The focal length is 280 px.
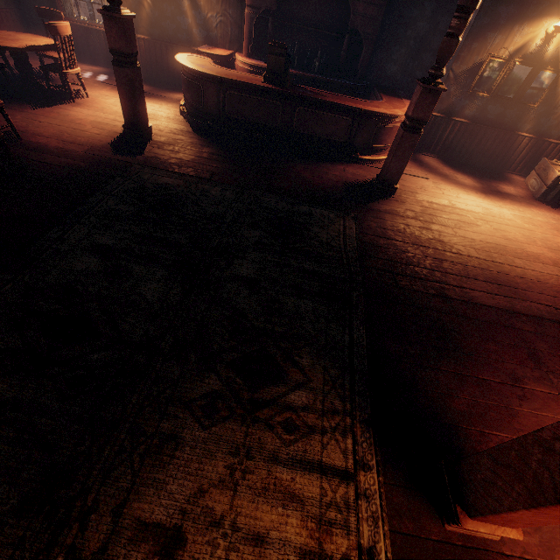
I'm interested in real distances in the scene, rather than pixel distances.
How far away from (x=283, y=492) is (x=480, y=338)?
99.5 inches

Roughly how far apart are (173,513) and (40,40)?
822cm

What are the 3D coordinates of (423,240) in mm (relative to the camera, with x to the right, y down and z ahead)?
(2127, -588, 4137)

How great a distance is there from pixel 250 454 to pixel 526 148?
8700mm

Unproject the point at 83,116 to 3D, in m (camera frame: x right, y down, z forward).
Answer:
(-3.67, -3.05, 5.23)

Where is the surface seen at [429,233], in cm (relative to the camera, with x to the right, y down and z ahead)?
(229, -72, 430)

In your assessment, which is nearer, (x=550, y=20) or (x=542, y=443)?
(x=542, y=443)

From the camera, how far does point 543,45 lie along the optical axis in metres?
5.38

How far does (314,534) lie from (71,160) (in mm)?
5206

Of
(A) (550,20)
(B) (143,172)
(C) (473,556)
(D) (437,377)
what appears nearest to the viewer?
(C) (473,556)

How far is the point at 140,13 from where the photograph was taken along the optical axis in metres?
6.88

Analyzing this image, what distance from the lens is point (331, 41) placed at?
22.0 ft

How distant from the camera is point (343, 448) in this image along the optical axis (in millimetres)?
1965

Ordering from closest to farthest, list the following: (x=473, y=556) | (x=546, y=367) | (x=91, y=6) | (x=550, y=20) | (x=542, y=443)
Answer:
(x=542, y=443), (x=473, y=556), (x=546, y=367), (x=550, y=20), (x=91, y=6)

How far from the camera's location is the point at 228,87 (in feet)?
17.2

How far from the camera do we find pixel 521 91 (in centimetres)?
589

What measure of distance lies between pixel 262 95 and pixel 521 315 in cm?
538

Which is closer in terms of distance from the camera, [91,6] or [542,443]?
[542,443]

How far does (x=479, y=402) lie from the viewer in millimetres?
2432

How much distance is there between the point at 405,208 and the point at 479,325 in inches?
94.0

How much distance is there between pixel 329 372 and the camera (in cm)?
235

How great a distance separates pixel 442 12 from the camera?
6.15m

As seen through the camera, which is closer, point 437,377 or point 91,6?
point 437,377
